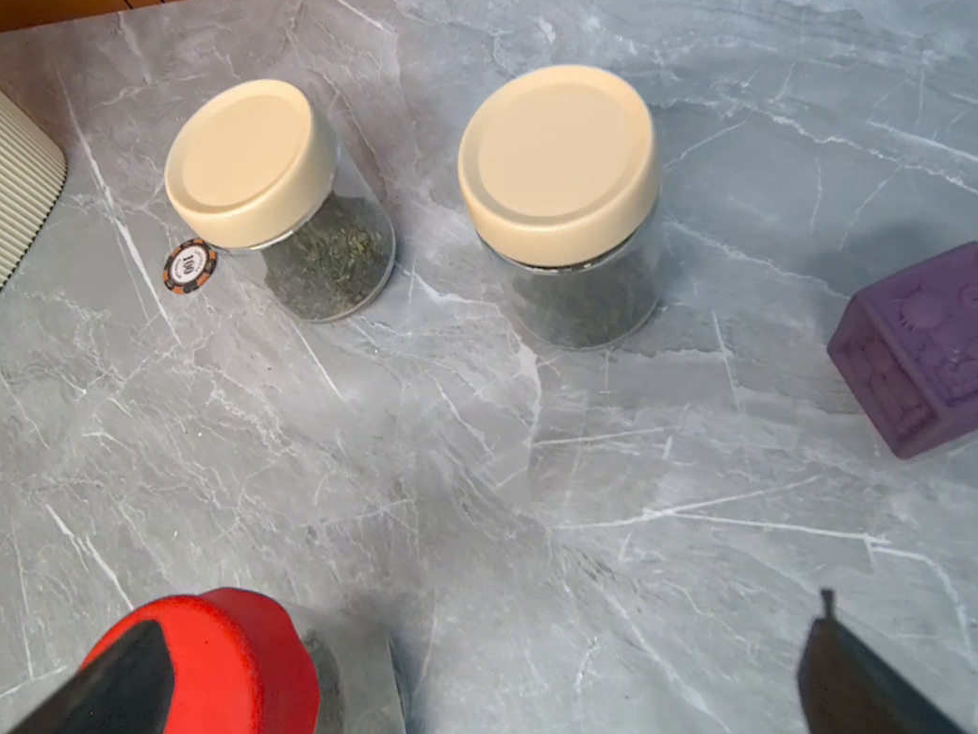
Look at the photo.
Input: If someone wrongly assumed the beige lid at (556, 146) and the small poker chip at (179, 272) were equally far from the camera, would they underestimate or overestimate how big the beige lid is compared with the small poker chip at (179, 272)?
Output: overestimate
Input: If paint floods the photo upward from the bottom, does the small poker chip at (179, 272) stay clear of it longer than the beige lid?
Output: no
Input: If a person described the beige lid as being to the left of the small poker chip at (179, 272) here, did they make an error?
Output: yes
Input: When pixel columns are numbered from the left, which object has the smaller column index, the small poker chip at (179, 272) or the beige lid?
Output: the small poker chip
